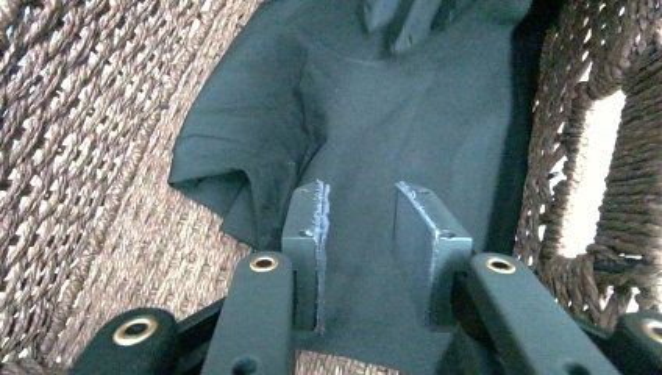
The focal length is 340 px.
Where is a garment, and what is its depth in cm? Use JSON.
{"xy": [330, 110], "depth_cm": 17.0}
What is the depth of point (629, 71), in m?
0.137
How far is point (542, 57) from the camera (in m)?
0.223
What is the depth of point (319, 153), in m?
0.170
